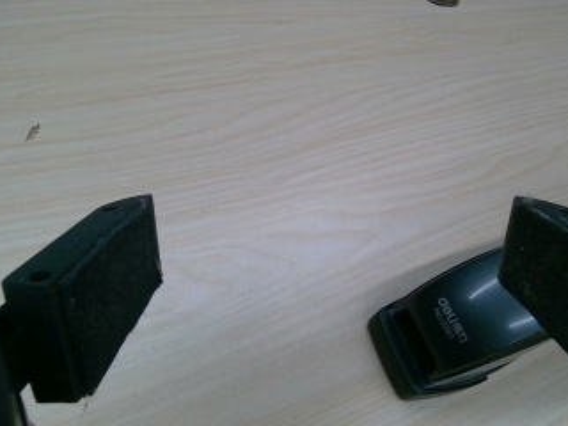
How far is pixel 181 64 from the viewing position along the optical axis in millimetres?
326

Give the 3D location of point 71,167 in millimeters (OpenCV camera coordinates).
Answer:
(-136, -29, 254)

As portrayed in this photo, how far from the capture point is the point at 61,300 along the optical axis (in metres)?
0.065

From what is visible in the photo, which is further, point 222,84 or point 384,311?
point 222,84

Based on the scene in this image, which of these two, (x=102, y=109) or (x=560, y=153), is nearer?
(x=102, y=109)

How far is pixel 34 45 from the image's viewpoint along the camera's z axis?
0.319 metres

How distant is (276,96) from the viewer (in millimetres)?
316

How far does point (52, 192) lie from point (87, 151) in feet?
0.121

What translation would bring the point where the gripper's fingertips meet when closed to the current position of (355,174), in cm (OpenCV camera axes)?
(3.7, -3.0, 16.6)

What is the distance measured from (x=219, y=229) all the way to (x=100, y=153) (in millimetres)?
100

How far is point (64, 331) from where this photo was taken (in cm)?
6.7

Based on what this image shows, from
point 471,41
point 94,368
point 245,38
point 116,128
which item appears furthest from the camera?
point 471,41

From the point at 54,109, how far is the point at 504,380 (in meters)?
0.338

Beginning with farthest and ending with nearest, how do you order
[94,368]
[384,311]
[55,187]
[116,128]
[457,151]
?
[457,151]
[116,128]
[55,187]
[384,311]
[94,368]

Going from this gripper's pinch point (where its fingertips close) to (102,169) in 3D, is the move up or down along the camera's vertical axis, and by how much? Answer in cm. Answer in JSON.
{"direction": "up", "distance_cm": 3.0}

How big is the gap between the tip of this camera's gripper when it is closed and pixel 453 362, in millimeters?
105

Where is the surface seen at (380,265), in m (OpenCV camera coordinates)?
(0.060, 0.033, 0.236)

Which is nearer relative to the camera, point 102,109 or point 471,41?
point 102,109

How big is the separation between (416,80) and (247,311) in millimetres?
267

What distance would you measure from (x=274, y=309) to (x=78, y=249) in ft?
0.492

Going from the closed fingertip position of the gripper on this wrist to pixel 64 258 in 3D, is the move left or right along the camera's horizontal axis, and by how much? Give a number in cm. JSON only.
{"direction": "left", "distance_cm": 5.5}

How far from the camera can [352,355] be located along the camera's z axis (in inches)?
8.00

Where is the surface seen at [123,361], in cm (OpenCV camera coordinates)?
(-7.8, 7.2, 19.1)

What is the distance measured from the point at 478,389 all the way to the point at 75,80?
342 mm

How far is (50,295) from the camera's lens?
0.210 feet

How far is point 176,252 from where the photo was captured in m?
0.227

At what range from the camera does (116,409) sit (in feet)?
0.587
